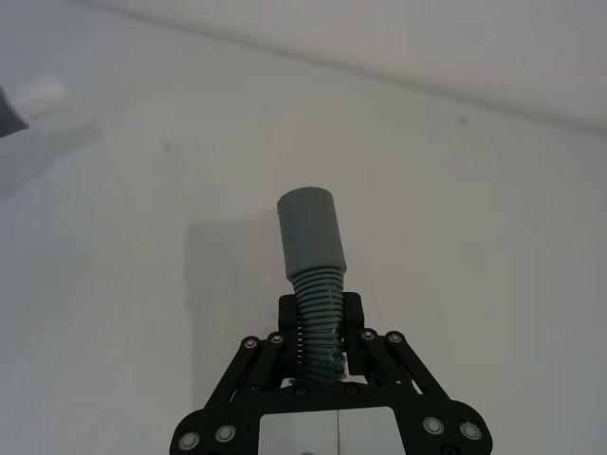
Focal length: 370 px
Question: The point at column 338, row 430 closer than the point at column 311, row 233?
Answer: Yes.

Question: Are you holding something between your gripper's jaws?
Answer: Yes, a grey part with a ridged section is between the jaws.

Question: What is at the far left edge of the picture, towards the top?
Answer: It's a blurry object with a pale, whitish end and a dark part at the very edge, but I can't tell exactly what it is.

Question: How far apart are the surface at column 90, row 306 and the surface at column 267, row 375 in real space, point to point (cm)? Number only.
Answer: 15.0

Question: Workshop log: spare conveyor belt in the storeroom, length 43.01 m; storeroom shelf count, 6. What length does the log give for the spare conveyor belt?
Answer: 43.01 m

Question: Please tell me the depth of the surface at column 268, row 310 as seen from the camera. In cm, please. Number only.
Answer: 24.1

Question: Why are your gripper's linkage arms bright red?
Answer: They aren't red; they're black.

